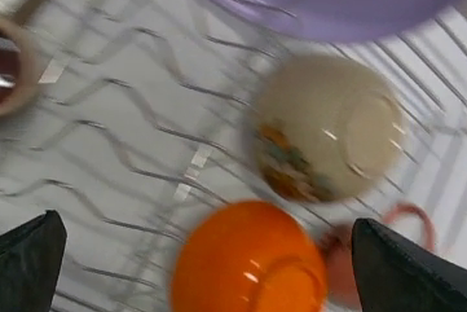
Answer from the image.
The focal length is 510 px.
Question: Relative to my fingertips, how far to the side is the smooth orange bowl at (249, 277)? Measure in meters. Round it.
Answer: Right by 0.02 metres

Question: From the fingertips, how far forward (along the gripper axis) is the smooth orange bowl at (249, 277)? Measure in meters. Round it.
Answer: 0.06 metres

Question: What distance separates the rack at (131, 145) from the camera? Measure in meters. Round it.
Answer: 0.35 metres

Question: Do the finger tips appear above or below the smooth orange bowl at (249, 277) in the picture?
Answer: Above

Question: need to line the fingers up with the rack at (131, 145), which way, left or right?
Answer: Left

